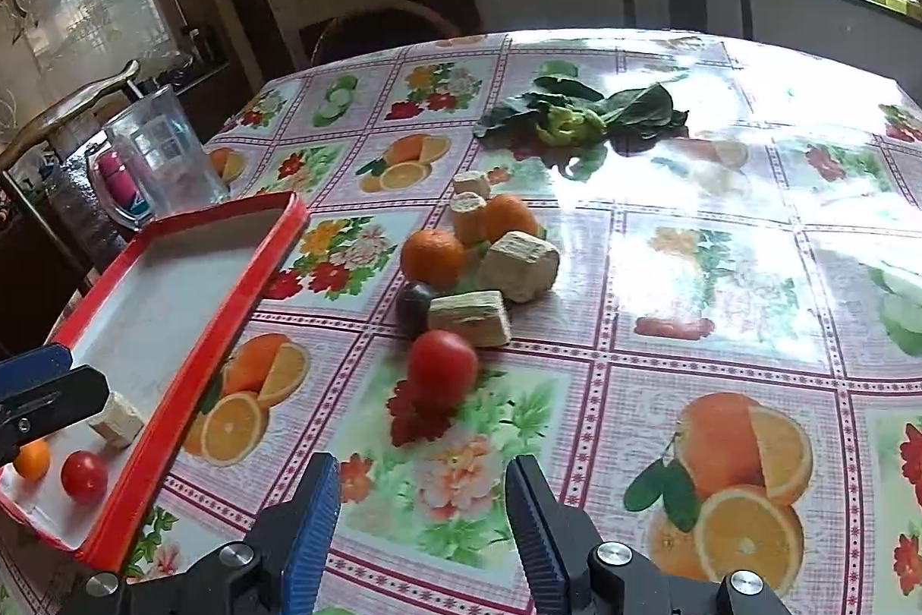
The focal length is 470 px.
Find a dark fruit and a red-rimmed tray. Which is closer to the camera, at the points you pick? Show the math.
Dark fruit: pixel (414, 305), depth ≈ 23.2 cm
Red-rimmed tray: pixel (224, 309), depth ≈ 26.4 cm
Compare the depths: 23.2 < 26.4
Closer: dark fruit
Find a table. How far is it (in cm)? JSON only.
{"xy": [786, 294], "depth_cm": 19.1}
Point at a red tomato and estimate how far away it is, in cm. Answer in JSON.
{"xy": [84, 476], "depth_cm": 20.8}
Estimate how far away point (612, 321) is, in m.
0.216
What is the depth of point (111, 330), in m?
0.349
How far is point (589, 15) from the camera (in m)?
1.140
